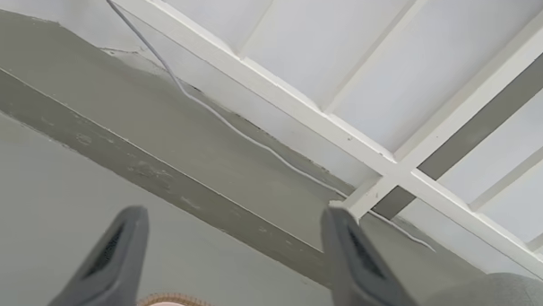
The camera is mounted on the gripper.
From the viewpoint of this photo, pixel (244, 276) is 77.6 centimetres away.
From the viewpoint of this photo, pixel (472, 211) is 97.5 centimetres away.
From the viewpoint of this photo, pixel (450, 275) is 113.7 centimetres away.
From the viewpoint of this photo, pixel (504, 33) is 92.5 centimetres away.
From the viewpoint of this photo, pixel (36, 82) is 70.4 centimetres away.
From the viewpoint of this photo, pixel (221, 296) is 70.5 centimetres away.
